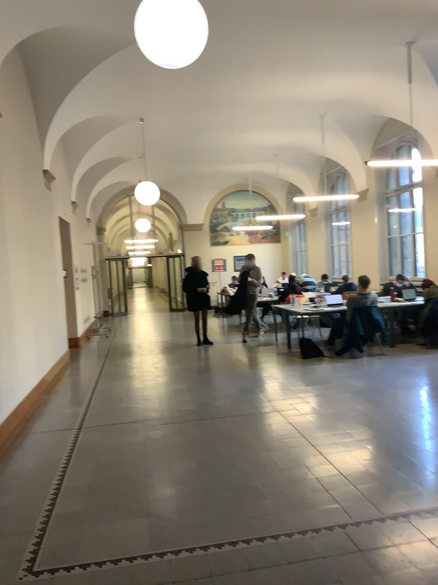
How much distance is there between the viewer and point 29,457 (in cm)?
408

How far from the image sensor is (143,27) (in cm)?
311

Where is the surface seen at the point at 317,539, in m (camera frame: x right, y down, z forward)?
(0.55, 1.39, 2.67)

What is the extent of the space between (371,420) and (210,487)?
1870mm

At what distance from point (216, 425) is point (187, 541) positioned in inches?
76.4

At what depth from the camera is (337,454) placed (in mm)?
3799

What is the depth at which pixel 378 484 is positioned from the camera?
3.28 metres

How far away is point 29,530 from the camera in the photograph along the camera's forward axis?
2932 millimetres

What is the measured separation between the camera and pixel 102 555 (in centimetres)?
264

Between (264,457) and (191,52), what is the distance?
120 inches

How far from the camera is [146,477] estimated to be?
358cm

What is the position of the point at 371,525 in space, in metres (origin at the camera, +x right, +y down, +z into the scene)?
(0.88, 1.37, 2.78)

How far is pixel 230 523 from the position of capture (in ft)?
9.47

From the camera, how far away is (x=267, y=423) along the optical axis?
15.2 ft

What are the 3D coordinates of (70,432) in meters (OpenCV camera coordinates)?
(-1.41, 1.39, 4.65)
